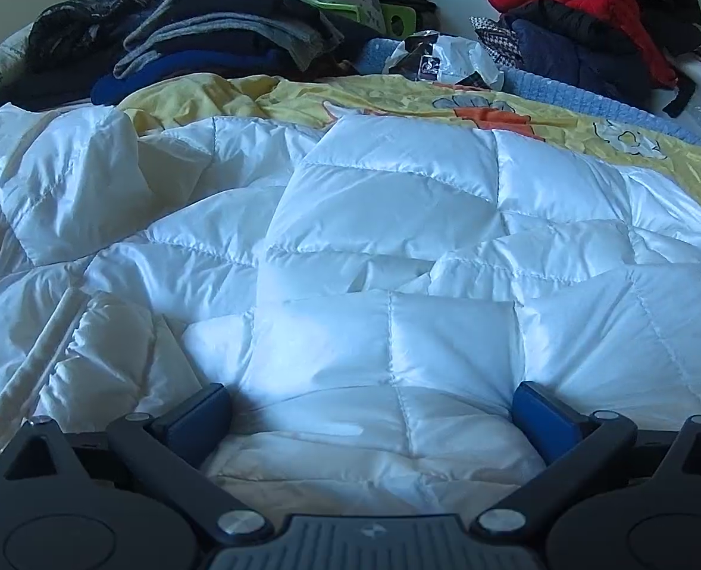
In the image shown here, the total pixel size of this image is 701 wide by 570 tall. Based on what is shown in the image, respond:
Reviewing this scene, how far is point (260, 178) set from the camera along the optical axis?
229 millimetres

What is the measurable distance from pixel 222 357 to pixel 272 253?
0.168 ft

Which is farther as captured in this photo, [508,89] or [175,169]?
[508,89]

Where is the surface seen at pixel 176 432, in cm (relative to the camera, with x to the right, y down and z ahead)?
(-4.1, 3.4, 9.5)

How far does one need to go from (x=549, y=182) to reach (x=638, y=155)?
28.3 centimetres

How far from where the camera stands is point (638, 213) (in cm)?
20.8

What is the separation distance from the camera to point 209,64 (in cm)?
43.6

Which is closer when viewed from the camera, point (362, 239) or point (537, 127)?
point (362, 239)

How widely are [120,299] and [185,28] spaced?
0.425 m

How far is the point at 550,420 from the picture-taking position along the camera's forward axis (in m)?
0.106

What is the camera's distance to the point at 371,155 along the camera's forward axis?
211 mm

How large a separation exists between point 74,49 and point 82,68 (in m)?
0.061

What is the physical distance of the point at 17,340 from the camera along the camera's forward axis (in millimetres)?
128

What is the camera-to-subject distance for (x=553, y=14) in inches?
43.29

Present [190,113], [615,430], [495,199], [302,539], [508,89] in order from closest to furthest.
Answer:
[302,539], [615,430], [495,199], [190,113], [508,89]

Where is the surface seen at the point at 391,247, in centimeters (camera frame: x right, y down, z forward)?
(1.7, -1.5, 18.1)

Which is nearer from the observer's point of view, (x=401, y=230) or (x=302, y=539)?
(x=302, y=539)

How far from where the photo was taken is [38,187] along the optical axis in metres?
0.153

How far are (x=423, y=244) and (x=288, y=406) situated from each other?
0.300 ft

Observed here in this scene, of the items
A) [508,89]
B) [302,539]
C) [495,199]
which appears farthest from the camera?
[508,89]

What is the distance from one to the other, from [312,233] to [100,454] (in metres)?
0.124

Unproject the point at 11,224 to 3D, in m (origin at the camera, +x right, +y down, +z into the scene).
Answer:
(-0.142, -0.025, 0.145)

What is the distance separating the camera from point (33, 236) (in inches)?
5.83
